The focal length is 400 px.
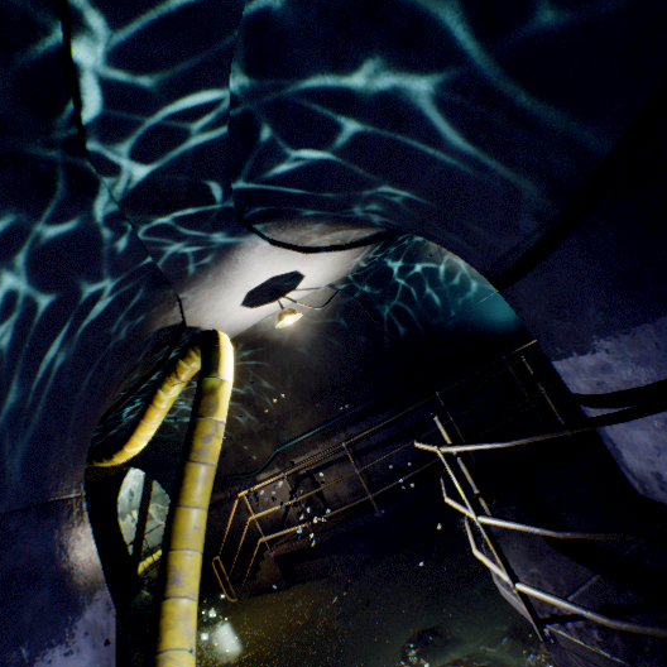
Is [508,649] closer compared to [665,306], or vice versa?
[665,306]

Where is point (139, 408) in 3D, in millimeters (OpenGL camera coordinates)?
(-4096, -1592, -8500)

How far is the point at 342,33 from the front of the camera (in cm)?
234

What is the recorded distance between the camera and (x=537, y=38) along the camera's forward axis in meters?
2.27

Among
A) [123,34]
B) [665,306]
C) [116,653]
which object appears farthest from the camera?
[116,653]

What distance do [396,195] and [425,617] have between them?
5012 millimetres

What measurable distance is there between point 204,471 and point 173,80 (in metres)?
3.79

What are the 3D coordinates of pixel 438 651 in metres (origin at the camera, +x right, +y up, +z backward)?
(1.05, -3.17, -3.97)

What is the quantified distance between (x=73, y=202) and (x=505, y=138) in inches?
113

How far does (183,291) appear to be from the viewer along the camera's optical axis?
4.56 meters

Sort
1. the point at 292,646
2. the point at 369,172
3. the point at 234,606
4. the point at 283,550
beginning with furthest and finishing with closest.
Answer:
the point at 234,606 → the point at 283,550 → the point at 292,646 → the point at 369,172

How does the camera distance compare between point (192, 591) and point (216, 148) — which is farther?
point (192, 591)

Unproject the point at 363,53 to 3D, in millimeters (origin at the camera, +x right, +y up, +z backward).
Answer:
(176, 1665, -2441)

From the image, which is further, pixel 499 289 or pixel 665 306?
pixel 499 289

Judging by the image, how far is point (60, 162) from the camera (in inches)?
95.2

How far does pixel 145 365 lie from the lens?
630 cm

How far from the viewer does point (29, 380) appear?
3215 millimetres

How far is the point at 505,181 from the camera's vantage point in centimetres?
283

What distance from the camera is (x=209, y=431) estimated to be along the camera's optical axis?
469 centimetres

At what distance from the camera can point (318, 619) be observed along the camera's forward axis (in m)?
6.35

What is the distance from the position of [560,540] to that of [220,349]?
417 centimetres

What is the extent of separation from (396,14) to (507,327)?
7.30 m

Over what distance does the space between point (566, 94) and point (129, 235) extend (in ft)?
10.7
